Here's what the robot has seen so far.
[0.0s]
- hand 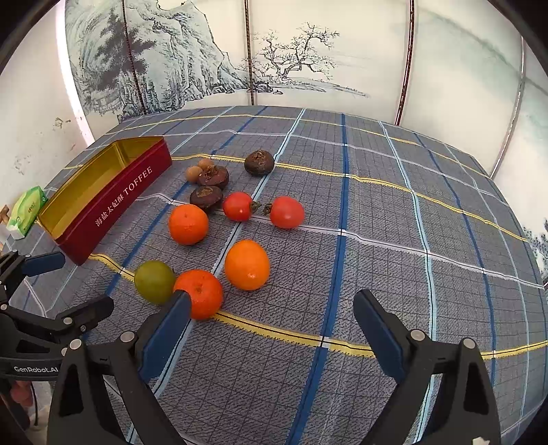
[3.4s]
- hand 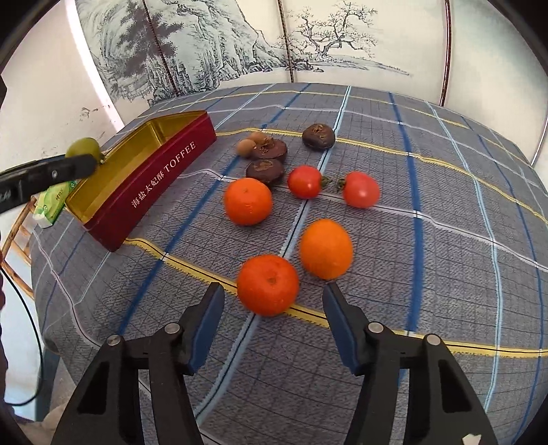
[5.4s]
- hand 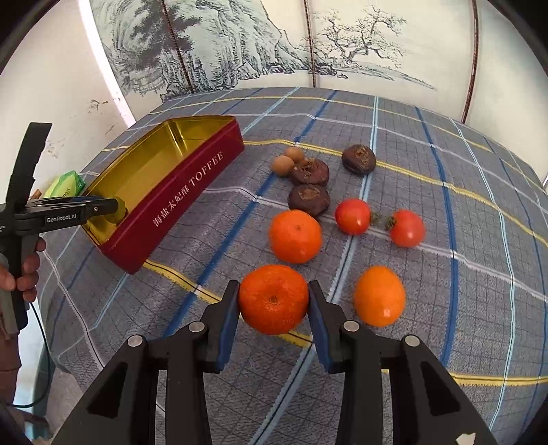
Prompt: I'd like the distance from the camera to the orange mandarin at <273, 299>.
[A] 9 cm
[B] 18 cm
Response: [A] 9 cm

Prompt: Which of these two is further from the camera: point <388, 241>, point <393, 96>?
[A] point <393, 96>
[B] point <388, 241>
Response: [A] point <393, 96>

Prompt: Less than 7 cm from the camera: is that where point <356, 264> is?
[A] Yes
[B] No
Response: [B] No

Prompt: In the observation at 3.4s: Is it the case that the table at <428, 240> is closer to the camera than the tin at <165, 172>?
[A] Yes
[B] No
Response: [A] Yes

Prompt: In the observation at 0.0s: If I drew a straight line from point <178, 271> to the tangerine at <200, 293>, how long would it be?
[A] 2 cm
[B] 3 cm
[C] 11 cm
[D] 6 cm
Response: [D] 6 cm

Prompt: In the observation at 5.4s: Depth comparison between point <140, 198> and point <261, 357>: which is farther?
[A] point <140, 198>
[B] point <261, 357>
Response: [A] point <140, 198>

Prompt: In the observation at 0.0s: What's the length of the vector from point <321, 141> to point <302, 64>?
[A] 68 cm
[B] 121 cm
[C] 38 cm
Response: [C] 38 cm

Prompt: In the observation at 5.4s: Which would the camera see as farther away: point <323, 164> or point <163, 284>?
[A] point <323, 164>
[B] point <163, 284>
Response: [A] point <323, 164>

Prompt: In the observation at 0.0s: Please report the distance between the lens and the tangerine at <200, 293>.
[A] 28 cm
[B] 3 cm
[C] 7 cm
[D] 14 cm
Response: [D] 14 cm

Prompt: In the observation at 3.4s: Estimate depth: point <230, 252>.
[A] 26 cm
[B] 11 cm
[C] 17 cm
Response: [C] 17 cm

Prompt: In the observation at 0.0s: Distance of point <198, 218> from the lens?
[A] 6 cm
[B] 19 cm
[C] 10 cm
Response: [B] 19 cm

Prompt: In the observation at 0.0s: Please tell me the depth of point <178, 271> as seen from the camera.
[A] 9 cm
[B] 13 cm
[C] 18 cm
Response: [C] 18 cm

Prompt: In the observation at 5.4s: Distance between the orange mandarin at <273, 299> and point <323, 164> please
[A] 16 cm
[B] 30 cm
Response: [A] 16 cm

